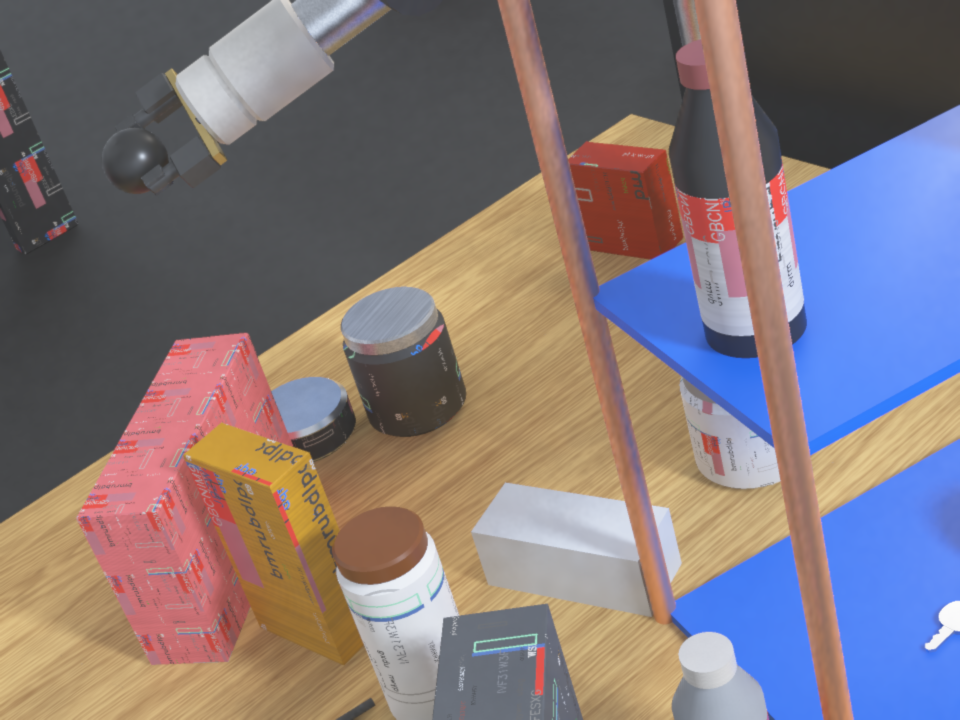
Input: Which has the larger depth value, the ball at (132, 158) or the box at (626, 199)?
Output: the box
Input: Which has the larger depth value, the point at (704, 145) or the point at (563, 594)?
Output: the point at (563, 594)
Input: Which has the larger depth value, the point at (201, 327) or the block at (568, 547)?
Output: the point at (201, 327)
Input: Which has the larger depth value, the point at (611, 208) or the point at (146, 423)?
Output: the point at (611, 208)
